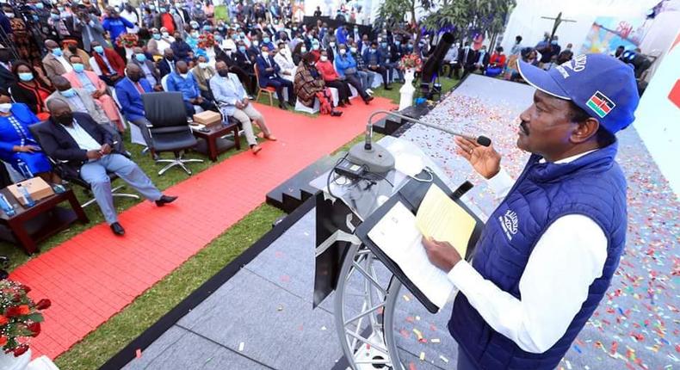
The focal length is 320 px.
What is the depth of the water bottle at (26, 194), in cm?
313.5
